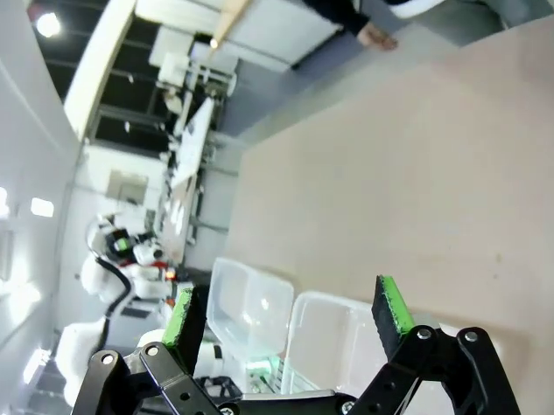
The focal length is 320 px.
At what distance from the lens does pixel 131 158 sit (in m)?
4.703

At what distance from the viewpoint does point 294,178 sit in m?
0.793

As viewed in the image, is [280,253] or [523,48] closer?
[523,48]

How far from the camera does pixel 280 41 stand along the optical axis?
2.554 metres

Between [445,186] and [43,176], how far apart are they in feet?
14.455

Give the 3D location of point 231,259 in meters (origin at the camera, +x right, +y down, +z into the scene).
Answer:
(-0.158, 0.182, 1.088)

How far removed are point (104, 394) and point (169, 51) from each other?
5276mm

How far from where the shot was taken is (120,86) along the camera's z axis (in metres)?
4.429

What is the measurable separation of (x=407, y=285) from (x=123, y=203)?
5076 mm

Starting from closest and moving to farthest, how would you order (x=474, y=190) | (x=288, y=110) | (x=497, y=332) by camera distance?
1. (x=497, y=332)
2. (x=474, y=190)
3. (x=288, y=110)

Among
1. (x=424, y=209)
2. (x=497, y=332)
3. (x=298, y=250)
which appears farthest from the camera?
(x=298, y=250)

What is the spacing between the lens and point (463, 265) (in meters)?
0.349

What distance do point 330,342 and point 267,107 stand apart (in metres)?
3.203

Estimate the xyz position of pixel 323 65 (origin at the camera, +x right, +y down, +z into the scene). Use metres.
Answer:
(0.391, -1.210, 2.495)

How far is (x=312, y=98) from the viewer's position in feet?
8.320

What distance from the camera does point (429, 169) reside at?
16.87 inches

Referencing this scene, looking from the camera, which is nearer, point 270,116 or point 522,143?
point 522,143

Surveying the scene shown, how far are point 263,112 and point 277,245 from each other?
9.585 ft

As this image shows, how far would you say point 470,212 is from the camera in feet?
1.162

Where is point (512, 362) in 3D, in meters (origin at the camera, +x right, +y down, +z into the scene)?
(0.262, 0.170, 0.252)

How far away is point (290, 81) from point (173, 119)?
8.317 ft

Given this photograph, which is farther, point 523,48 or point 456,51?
point 456,51

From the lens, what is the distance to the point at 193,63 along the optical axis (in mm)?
4330
